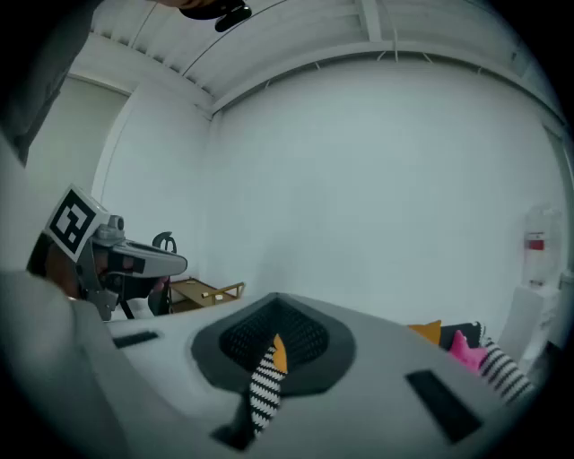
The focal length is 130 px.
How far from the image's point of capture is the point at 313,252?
797mm

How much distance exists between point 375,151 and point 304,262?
0.80 metres

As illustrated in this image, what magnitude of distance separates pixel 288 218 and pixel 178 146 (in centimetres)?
141.6

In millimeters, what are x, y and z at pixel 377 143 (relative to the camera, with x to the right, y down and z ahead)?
(579, -515, 630)

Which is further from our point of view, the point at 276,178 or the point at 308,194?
the point at 276,178

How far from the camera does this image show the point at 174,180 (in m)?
1.12

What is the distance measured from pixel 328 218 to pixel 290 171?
42.8 cm

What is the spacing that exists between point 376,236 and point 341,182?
1.195 ft

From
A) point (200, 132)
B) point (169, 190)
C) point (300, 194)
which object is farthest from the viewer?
point (200, 132)

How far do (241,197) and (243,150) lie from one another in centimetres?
48.8

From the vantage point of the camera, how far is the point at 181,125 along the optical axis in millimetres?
1078

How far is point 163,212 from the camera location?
105.4 cm

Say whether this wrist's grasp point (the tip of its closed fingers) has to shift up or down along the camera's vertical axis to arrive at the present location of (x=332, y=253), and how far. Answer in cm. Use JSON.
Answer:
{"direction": "down", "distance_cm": 8.4}

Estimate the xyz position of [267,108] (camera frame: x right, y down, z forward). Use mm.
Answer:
(-126, -1181, 1060)

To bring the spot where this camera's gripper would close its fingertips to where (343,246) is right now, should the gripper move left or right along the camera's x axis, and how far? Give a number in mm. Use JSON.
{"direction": "right", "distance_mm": 361}

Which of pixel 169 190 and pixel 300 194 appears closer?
pixel 300 194

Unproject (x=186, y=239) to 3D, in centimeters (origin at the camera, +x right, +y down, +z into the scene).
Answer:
(-99.8, 10.9, 126.0)

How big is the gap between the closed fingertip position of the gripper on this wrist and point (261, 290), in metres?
0.95

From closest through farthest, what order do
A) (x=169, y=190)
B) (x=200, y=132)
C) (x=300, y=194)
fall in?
(x=300, y=194), (x=169, y=190), (x=200, y=132)

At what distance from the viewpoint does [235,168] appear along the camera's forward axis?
1200mm

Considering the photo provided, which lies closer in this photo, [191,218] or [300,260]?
[300,260]

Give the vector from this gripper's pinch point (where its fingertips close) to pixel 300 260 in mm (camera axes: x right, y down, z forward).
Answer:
(134, 142, 726)

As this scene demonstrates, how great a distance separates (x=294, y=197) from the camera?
0.88 m

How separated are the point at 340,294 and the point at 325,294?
0.294 ft

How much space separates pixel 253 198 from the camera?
1.06 metres

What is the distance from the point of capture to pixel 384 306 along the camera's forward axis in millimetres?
567

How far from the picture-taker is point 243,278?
1.05 meters
